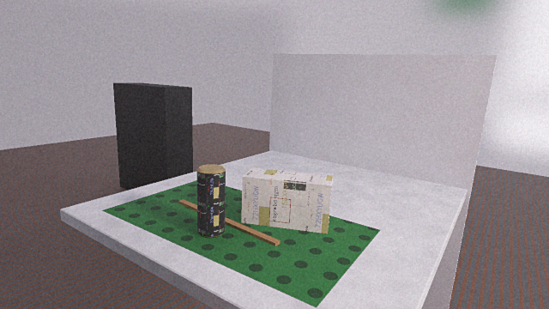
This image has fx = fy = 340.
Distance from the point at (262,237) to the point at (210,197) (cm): 13
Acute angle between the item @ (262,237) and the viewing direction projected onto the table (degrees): 52
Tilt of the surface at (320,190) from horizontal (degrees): 90
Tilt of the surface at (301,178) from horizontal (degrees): 2
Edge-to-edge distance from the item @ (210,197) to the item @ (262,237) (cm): 2
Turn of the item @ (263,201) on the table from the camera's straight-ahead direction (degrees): 79
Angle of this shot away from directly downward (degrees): 76
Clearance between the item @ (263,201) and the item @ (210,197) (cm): 5
